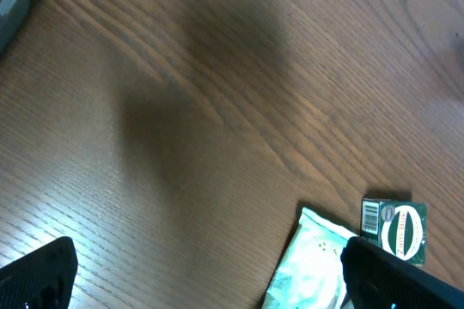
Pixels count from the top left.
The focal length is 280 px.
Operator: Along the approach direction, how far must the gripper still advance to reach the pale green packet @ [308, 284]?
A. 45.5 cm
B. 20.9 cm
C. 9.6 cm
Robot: C. 9.6 cm
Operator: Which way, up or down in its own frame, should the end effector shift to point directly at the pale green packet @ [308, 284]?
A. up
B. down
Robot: B. down
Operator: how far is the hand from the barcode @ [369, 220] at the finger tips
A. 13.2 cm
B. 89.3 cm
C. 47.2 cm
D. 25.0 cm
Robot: D. 25.0 cm
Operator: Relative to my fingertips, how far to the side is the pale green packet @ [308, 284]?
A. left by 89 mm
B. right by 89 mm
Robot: B. right by 89 mm
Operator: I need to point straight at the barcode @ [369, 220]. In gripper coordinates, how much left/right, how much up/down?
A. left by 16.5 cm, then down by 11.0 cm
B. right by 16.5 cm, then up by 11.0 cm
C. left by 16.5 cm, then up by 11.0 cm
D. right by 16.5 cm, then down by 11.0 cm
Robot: D. right by 16.5 cm, then down by 11.0 cm
